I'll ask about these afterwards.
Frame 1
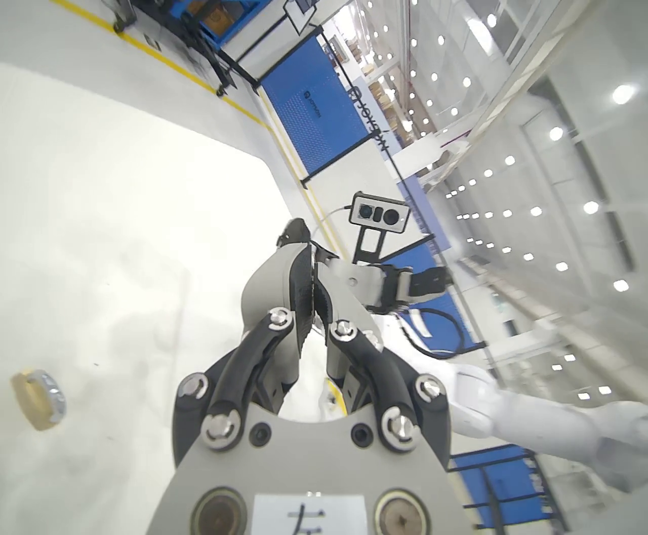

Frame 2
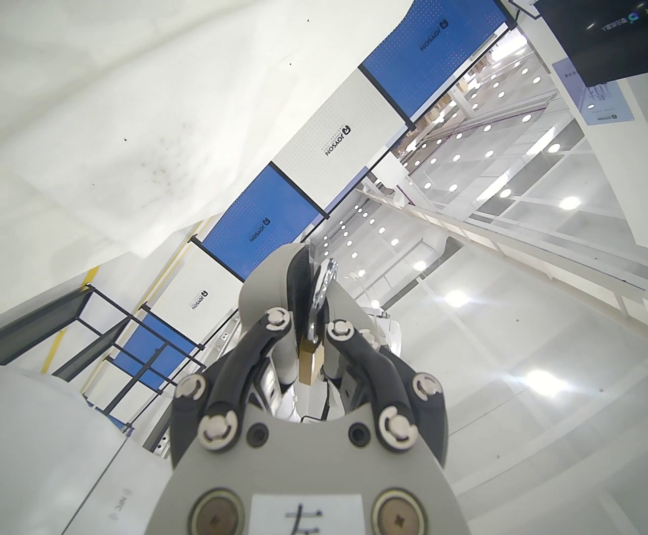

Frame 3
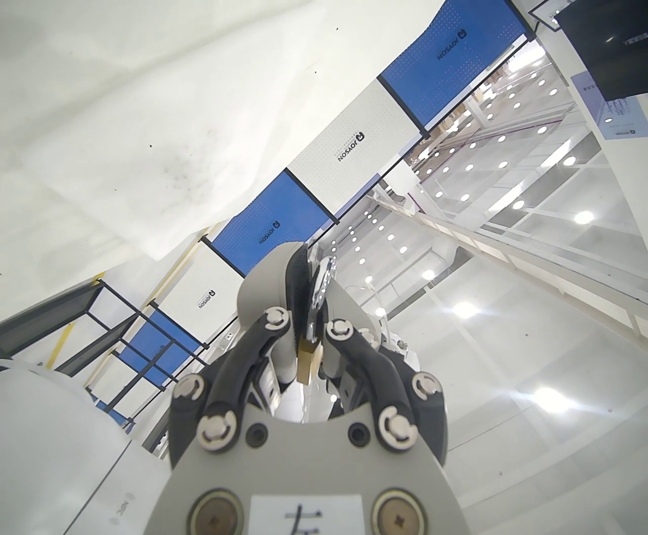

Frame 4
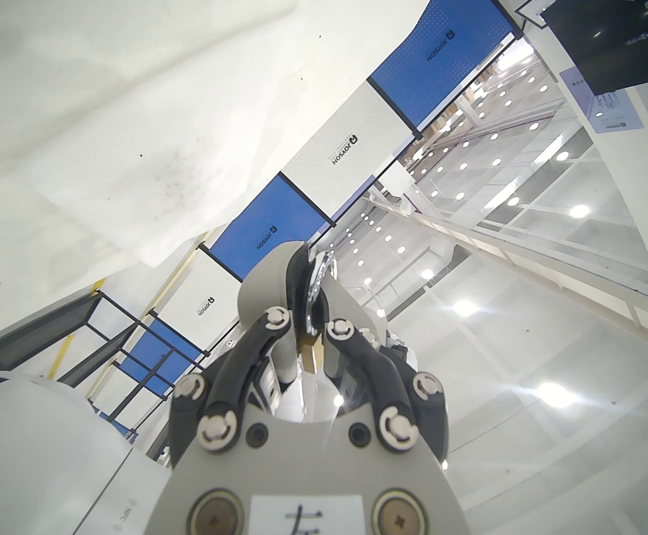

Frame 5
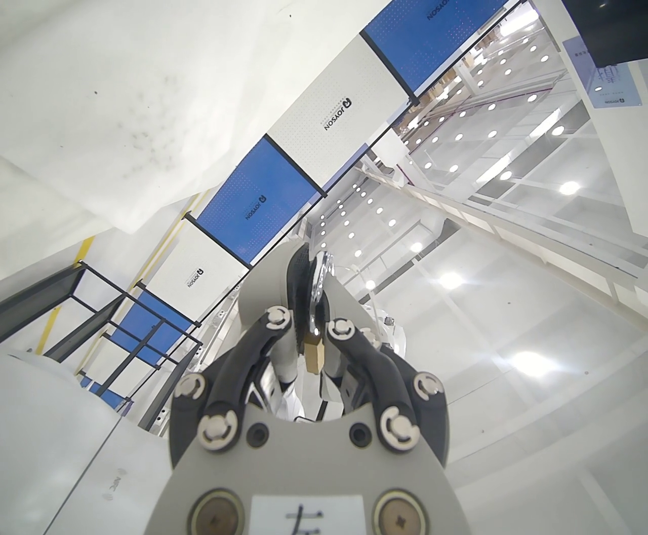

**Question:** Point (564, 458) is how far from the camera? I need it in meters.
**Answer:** About 4.66 m.

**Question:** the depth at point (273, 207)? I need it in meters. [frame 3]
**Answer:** About 3.20 m.

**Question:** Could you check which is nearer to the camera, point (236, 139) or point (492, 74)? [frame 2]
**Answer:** Point (236, 139).

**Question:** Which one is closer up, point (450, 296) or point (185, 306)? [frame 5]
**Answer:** Point (185, 306).

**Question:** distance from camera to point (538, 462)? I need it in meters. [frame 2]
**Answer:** About 5.05 m.

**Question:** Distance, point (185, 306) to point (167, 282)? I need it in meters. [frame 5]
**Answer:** About 0.55 m.

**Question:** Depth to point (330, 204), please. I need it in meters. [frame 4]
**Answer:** About 3.09 m.

